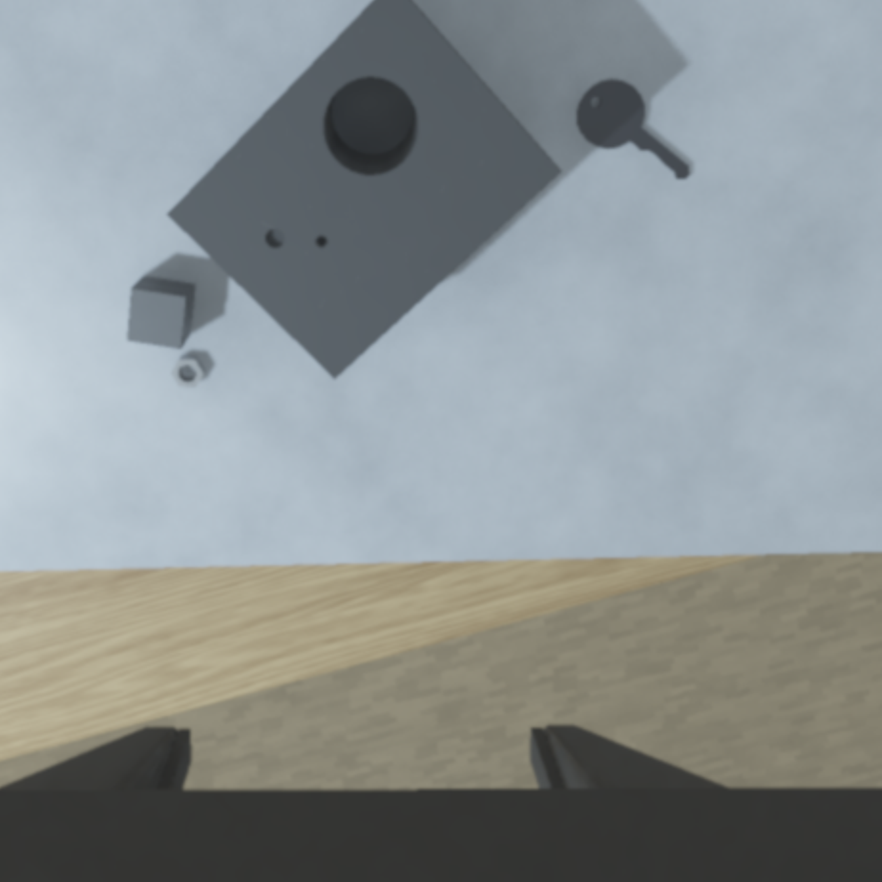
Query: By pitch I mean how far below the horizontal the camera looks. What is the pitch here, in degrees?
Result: 68°.
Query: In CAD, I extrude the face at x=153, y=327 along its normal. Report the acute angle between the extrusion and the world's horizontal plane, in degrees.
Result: 90°.
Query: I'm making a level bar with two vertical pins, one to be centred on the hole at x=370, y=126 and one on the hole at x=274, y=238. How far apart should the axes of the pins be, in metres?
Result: 0.05 m.
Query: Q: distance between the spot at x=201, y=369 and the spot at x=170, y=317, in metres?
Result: 0.03 m.
